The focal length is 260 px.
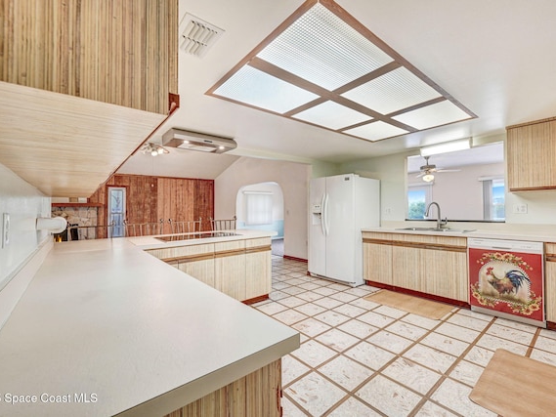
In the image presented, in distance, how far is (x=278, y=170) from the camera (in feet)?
20.5

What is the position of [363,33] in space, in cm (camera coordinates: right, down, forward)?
(44, -91, 134)

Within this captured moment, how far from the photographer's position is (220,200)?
830 centimetres

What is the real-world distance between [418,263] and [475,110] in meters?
1.87

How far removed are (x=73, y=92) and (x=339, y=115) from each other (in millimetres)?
2341

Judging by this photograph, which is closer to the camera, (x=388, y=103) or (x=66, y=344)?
(x=66, y=344)

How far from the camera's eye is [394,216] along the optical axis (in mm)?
4195

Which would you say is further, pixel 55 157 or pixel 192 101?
pixel 192 101

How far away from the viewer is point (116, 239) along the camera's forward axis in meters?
2.65

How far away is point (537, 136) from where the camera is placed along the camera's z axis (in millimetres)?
2675

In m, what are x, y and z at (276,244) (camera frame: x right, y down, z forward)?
(-0.07, 1.21, 8.56)

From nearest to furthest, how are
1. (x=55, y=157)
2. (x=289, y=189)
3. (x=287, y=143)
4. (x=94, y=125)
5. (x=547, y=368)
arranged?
1. (x=94, y=125)
2. (x=55, y=157)
3. (x=547, y=368)
4. (x=287, y=143)
5. (x=289, y=189)

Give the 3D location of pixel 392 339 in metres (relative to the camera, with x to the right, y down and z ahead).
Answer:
(1.00, 1.15, 2.24)

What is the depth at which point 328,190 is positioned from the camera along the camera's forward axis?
4.11 m

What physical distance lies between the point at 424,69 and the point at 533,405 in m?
2.13

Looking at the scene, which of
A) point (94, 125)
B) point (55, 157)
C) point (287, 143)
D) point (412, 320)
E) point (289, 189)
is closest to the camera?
point (94, 125)

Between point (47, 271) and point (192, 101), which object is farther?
point (192, 101)

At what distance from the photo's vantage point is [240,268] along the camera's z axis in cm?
304

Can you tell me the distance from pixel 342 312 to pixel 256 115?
2.28 metres

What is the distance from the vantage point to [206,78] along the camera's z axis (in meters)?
1.77

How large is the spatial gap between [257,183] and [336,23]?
5.75 m

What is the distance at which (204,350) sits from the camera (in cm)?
56

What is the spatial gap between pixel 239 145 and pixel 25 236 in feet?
9.21
